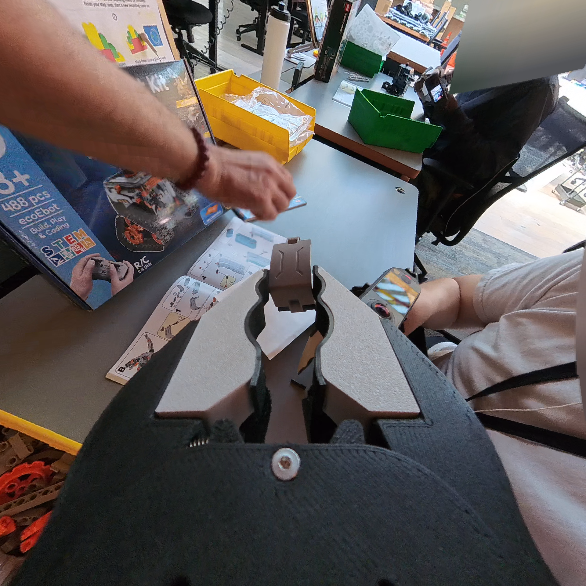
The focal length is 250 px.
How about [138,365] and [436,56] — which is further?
[436,56]

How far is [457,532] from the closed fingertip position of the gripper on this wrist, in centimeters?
12.7

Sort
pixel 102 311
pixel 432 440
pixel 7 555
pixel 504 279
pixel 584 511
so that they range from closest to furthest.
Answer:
pixel 432 440
pixel 7 555
pixel 584 511
pixel 102 311
pixel 504 279

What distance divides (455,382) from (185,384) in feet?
1.421

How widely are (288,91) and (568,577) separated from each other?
4.361 ft

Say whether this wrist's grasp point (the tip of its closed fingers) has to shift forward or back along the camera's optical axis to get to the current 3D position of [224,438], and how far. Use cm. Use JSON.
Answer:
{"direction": "back", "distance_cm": 9.5}

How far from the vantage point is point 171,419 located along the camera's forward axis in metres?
0.063

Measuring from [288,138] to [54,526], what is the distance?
69.5 centimetres

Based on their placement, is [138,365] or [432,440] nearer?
[432,440]

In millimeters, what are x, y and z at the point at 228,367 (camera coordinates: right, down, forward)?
(-20, 23, 76)

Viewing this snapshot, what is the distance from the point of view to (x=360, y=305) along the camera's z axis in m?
0.102

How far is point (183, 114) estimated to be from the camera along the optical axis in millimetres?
374

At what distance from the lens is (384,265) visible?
1.843ft

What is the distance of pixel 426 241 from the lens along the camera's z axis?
6.401 ft

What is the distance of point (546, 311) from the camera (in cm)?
31.5

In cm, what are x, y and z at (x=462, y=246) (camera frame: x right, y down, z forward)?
(140.8, -38.4, 204.1)

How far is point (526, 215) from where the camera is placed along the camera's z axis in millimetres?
2749

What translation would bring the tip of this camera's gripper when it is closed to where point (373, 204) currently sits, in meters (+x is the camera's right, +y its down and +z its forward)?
(0.230, -0.238, 0.548)

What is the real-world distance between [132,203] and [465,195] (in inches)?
55.98

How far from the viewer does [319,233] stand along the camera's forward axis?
56.9 cm

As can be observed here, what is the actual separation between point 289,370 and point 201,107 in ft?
1.454

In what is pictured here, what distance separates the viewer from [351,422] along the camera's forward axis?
2.39 inches

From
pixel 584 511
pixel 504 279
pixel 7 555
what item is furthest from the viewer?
pixel 504 279

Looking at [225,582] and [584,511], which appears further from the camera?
[584,511]

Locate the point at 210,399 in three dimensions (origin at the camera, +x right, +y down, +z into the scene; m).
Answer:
(-0.022, 0.029, 0.067)

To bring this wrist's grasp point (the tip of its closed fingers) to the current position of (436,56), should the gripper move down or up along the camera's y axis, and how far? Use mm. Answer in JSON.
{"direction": "up", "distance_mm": 1831}

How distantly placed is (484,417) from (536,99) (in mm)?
1172
